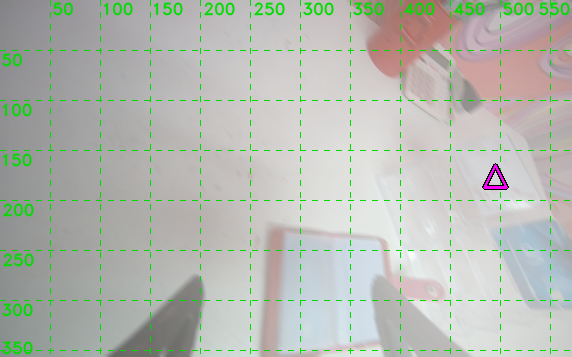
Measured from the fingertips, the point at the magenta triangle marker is 0.309 m away.
